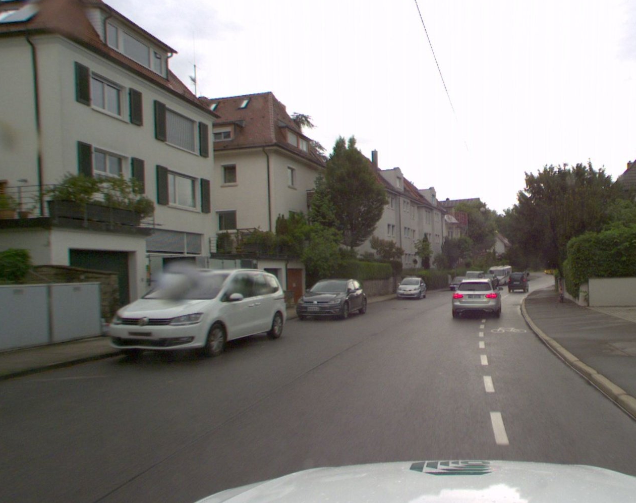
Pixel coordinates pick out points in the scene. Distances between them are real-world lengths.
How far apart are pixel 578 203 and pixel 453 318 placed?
14537 mm

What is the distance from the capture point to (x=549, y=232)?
26624 millimetres

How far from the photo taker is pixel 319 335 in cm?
1240

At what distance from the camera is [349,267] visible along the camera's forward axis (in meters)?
32.4

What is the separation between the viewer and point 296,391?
21.1 feet

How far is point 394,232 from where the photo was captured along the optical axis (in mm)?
50520

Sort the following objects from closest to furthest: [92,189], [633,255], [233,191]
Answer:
[92,189], [633,255], [233,191]

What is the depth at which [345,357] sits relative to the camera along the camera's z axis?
29.7 ft

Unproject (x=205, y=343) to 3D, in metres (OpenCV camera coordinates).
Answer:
(-1.89, 1.67, 9.72)

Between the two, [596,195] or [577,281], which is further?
[596,195]

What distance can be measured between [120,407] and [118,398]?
513 mm

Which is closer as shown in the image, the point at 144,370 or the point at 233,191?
the point at 144,370

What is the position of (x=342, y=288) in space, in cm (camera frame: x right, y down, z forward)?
(112, 139, 1902)

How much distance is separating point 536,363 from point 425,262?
151 feet

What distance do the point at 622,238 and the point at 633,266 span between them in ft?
4.66

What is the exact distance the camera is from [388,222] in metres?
48.8

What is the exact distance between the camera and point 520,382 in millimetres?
6314

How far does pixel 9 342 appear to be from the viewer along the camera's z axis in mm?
11118

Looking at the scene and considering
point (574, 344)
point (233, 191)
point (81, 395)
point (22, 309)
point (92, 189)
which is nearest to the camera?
point (81, 395)

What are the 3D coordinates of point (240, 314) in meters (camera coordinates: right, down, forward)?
(-1.46, 1.31, 10.95)

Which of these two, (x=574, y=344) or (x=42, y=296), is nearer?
(x=574, y=344)

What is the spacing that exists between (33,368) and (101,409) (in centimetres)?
332

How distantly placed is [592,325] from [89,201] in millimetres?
15256
